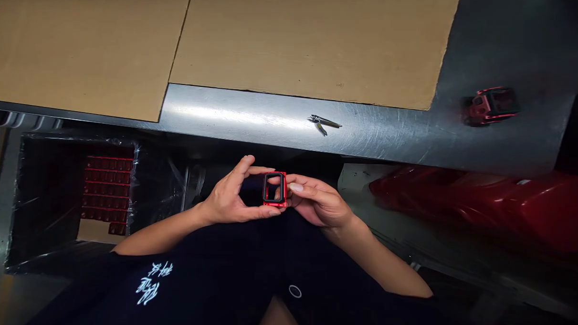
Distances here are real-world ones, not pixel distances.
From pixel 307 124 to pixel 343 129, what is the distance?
0.218 ft

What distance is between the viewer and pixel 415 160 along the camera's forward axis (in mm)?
348

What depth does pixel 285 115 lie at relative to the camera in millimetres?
286

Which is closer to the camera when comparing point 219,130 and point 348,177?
point 219,130

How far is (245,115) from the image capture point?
0.886 ft

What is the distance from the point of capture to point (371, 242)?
0.269m

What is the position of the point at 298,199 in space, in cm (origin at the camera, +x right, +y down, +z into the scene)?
(1.3, 8.1, 27.2)

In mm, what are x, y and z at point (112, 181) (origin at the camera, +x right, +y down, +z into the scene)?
(-680, 103, 426)

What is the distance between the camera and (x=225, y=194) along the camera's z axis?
0.627ft

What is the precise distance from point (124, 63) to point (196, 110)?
185mm

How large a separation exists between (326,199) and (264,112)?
0.215 meters

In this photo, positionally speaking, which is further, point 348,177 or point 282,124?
point 348,177

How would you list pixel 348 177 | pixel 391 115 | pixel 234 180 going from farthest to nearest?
pixel 348 177 > pixel 391 115 > pixel 234 180

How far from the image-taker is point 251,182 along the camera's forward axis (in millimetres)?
250

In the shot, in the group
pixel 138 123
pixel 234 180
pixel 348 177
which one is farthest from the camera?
pixel 348 177

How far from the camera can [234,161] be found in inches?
32.09

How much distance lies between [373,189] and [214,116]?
123.9cm

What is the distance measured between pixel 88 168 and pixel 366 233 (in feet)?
2.917

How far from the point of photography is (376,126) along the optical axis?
0.327 metres

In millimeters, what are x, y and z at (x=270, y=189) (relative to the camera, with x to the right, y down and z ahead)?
(-28, 54, 233)

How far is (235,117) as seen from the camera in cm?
26.5

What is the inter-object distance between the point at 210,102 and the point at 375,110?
0.304 m
